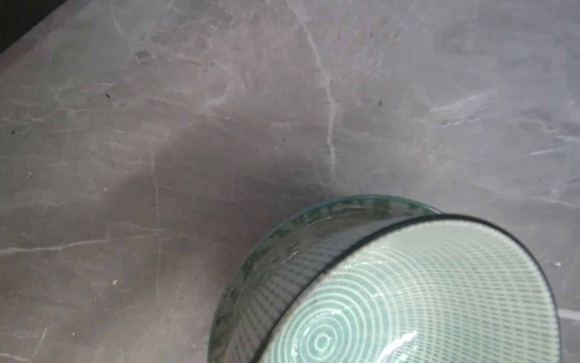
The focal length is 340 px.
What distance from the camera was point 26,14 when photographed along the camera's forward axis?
133 millimetres

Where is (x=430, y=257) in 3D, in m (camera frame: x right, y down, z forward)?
(0.046, 0.025, 0.124)

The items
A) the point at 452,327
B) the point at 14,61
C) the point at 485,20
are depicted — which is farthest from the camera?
the point at 485,20

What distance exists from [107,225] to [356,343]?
0.132m

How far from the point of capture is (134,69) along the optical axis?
0.555 ft

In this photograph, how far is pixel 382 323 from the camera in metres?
0.138

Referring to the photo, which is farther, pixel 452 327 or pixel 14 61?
pixel 14 61

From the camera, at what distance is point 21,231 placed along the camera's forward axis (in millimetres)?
158

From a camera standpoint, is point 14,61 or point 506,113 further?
point 506,113

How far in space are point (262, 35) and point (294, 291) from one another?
13.8 cm

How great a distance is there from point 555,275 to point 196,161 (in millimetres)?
197

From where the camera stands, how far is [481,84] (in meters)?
0.199

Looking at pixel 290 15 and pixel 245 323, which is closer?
pixel 245 323

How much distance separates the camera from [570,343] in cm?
20.7

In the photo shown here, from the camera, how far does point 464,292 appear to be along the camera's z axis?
128 mm

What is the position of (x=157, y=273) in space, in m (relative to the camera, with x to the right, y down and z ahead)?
(-0.072, 0.046, 0.170)

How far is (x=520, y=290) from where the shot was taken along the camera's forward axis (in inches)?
4.68

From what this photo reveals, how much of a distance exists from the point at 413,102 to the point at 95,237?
7.01 inches

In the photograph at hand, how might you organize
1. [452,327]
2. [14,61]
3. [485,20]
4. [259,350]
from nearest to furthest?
1. [259,350]
2. [452,327]
3. [14,61]
4. [485,20]

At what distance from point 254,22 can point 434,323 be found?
0.151 metres

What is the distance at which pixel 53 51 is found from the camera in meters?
0.162

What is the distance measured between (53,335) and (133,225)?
74 mm

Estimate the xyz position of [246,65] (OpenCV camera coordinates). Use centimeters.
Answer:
(-2.4, -5.5, 17.9)
